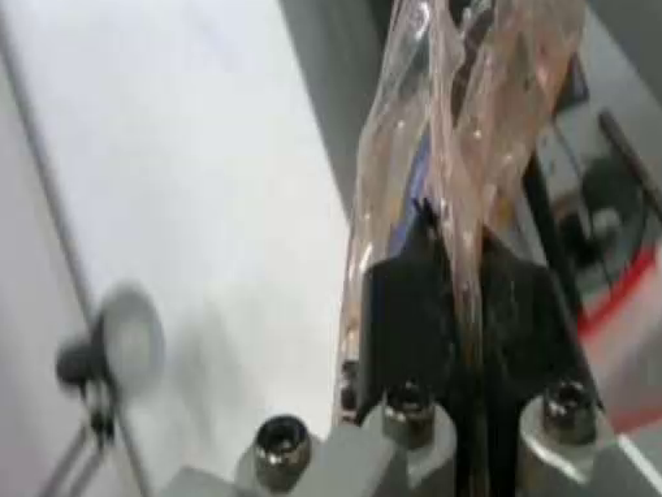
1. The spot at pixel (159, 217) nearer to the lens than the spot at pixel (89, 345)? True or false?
false
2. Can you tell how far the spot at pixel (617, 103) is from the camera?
approximately 269.4 centimetres
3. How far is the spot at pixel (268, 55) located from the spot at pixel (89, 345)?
approximately 38.4 centimetres
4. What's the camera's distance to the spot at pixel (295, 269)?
approximately 93.7 centimetres
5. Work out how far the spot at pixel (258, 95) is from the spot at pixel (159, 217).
approximately 25.6 centimetres
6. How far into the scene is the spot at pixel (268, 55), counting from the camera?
approximately 90.4 centimetres
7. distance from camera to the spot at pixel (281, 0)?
approximately 88.8 centimetres
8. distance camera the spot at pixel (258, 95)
approximately 92.4 centimetres
